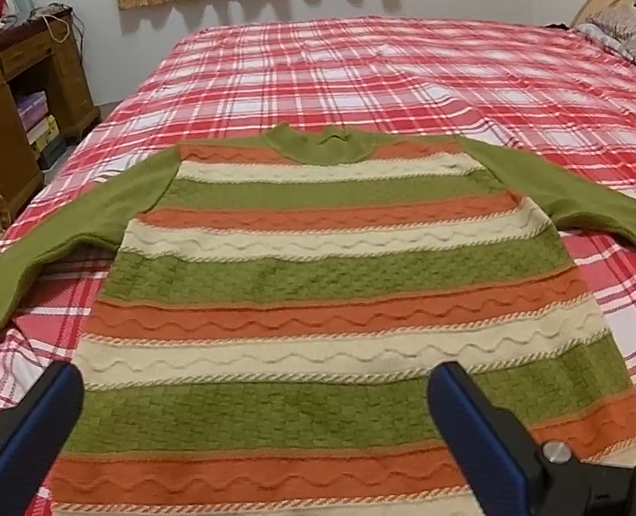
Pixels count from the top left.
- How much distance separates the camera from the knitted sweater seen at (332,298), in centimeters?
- The depth is 29.0 centimeters.
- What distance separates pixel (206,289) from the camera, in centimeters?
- Its depth is about 29.4 centimeters.
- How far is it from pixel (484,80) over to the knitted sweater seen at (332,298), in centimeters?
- Estimated: 61.8 centimeters.
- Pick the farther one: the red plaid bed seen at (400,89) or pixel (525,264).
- The red plaid bed seen at (400,89), I'd say.
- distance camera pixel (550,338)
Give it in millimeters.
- Close to 259 millimeters.
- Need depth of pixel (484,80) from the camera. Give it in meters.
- Around 0.688 meters.
